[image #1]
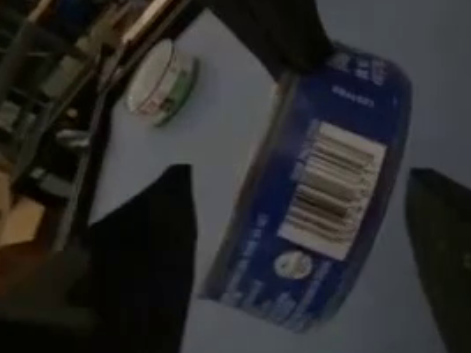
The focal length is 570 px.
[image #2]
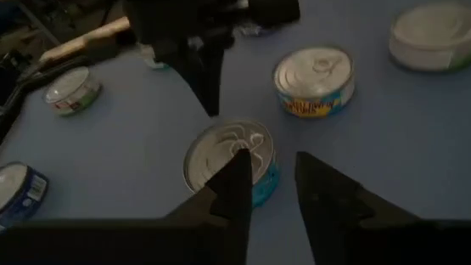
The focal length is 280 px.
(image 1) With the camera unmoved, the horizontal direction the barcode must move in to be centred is left.
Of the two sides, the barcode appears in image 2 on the left.
